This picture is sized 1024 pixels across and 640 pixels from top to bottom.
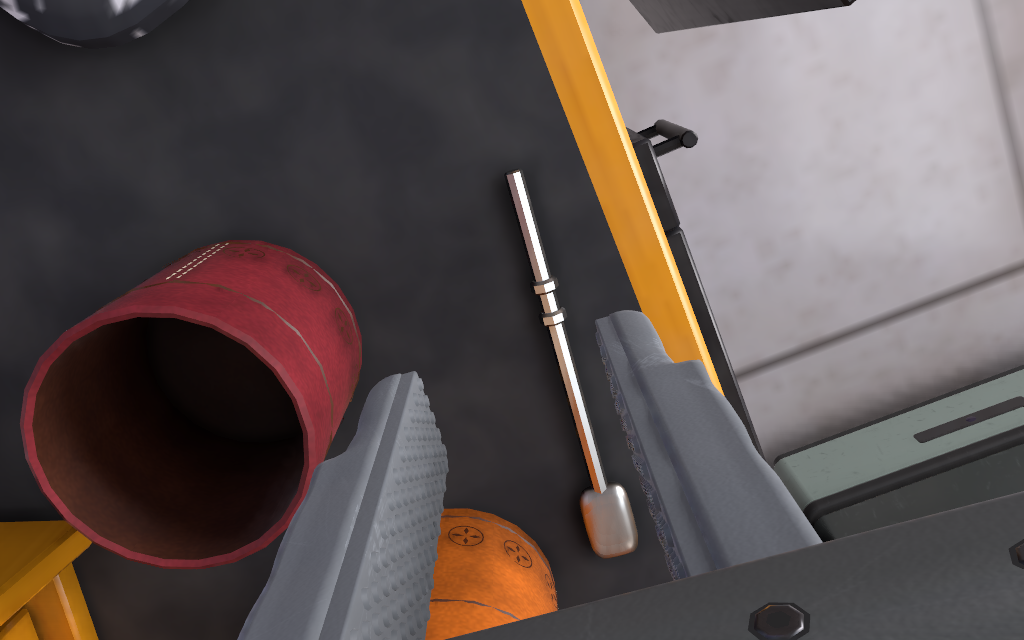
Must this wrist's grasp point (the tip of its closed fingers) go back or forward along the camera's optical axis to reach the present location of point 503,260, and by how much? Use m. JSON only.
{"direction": "forward", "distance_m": 0.180}

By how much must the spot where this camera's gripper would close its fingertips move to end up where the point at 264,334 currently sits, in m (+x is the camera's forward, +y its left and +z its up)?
(0.093, 0.085, 0.011)

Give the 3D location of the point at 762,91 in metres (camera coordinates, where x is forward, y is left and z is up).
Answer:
(1.023, -0.312, 0.284)

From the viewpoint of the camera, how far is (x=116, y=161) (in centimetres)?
34.9

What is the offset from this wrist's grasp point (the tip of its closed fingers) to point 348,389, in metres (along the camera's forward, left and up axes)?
(0.160, 0.070, -0.013)

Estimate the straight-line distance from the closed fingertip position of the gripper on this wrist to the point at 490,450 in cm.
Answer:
21.4

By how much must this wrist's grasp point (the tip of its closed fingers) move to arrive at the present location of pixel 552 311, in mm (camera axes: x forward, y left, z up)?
(178, -16, 20)

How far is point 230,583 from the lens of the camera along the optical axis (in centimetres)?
41.4

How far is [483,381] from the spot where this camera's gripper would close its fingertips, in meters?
0.199

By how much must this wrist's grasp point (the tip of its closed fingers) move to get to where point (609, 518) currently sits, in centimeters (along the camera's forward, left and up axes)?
(20.6, -4.5, -7.8)

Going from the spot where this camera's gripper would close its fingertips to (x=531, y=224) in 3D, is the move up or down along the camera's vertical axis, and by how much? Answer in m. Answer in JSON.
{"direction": "up", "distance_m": 0.057}

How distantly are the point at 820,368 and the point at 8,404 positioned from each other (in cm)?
100.4

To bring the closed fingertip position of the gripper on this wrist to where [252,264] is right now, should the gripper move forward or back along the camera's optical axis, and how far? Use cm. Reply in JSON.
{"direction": "forward", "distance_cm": 14.2}

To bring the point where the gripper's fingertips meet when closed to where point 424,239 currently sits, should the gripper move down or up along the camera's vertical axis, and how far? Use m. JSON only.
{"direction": "up", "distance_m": 0.052}

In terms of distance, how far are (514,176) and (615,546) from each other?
18.4 centimetres

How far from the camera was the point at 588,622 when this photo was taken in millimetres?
71

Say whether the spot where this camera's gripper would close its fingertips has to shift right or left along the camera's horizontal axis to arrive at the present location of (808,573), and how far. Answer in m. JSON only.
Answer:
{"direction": "right", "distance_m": 0.023}

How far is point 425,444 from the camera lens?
0.171 m

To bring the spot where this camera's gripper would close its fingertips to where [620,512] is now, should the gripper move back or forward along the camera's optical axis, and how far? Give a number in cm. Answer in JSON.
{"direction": "forward", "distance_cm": 20.6}

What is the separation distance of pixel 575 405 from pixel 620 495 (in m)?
0.051
